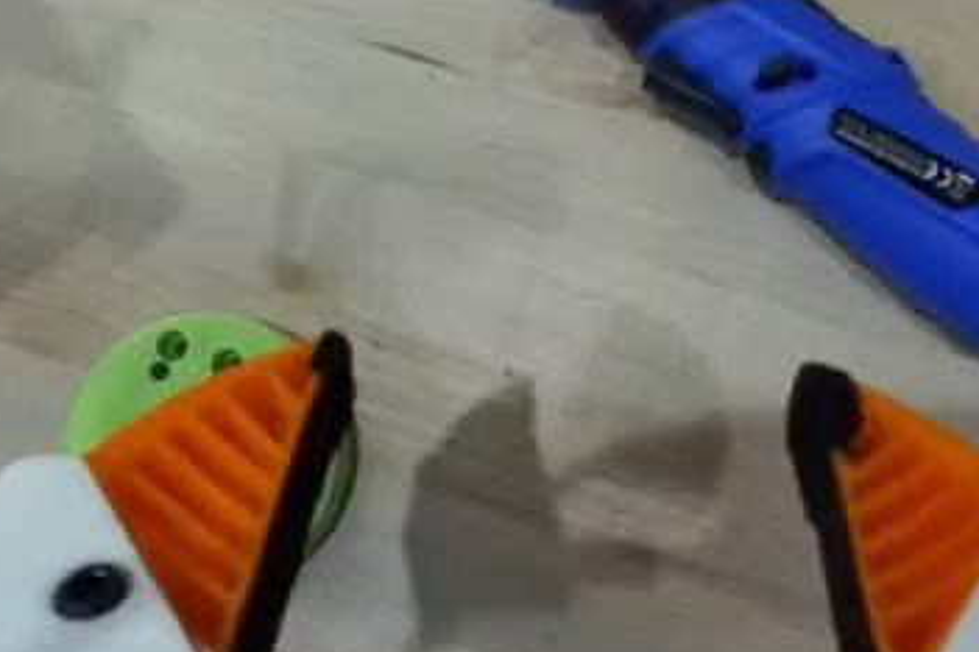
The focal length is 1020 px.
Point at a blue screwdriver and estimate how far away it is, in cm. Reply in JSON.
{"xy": [804, 96], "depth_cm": 28.7}
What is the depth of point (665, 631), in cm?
31.0
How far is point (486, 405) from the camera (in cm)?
32.5
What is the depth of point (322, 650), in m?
0.320
